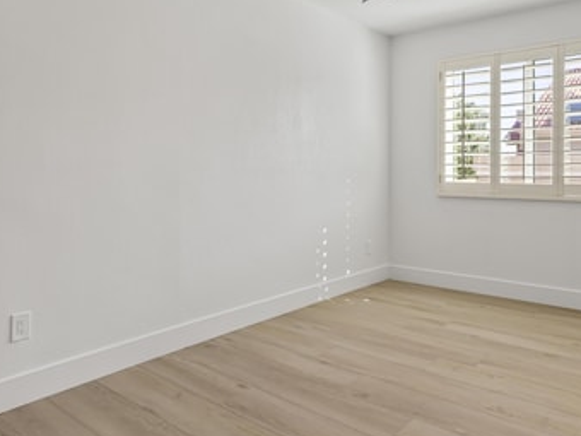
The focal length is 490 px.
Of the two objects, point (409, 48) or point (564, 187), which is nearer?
point (564, 187)

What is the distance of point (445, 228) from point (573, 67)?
170 cm

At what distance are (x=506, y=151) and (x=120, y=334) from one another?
319 cm

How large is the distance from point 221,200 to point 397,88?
2367 millimetres

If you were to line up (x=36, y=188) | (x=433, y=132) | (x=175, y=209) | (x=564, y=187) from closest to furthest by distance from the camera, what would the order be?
1. (x=36, y=188)
2. (x=175, y=209)
3. (x=564, y=187)
4. (x=433, y=132)

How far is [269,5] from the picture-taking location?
342 cm

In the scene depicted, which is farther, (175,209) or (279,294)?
(279,294)

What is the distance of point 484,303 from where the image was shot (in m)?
3.90

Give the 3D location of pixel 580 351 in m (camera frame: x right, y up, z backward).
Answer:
(1.72, -0.79, -2.84)

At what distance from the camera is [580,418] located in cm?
211

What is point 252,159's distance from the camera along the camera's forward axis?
341cm

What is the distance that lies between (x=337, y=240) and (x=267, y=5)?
77.4 inches

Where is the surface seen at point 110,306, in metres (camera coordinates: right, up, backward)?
(-0.95, -0.46, -2.75)

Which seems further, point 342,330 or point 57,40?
point 342,330

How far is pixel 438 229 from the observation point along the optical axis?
4.45 metres

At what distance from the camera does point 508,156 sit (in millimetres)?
3934

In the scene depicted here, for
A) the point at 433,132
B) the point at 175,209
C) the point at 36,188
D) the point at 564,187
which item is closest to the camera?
the point at 36,188

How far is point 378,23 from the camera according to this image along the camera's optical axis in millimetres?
4213

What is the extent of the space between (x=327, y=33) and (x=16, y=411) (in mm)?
3247

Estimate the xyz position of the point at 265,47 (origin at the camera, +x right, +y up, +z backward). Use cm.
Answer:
(-17, 123, -343)

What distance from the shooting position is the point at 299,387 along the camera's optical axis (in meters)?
2.52

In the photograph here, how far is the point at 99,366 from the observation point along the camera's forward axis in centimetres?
271

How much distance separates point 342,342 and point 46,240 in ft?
5.80
